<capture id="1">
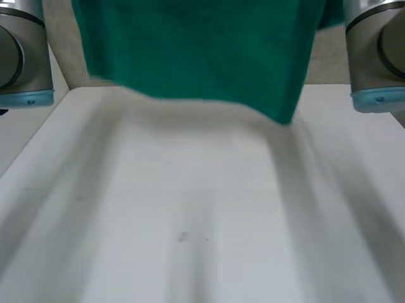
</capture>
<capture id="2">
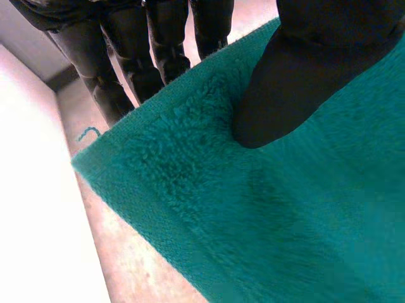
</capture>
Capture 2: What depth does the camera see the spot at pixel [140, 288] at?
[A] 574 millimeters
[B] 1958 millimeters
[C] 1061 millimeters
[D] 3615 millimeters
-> [A] 574 millimeters
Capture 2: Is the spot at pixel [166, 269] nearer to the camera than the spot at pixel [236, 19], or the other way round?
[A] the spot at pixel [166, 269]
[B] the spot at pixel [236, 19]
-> [A] the spot at pixel [166, 269]
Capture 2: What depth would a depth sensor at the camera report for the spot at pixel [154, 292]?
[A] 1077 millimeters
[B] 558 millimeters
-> [B] 558 millimeters
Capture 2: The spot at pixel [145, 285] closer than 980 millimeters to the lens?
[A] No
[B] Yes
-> [B] Yes
